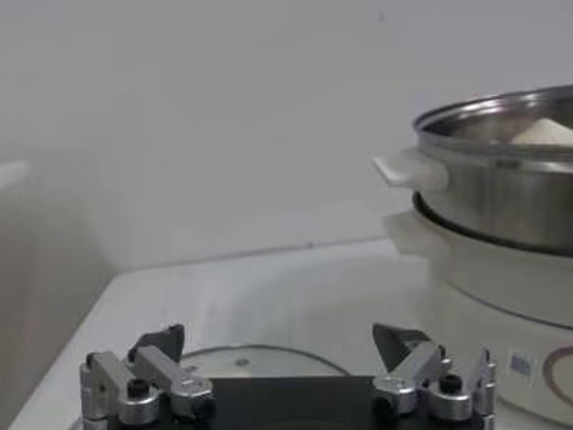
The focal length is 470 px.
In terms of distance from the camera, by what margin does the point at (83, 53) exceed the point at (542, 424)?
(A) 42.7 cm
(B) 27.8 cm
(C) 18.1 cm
(B)
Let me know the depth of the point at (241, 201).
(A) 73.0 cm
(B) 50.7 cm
(A)
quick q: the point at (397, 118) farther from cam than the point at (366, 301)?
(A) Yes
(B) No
(A)
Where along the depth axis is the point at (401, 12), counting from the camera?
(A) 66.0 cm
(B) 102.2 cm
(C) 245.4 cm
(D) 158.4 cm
(A)
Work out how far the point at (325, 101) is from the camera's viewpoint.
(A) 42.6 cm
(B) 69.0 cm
(B)
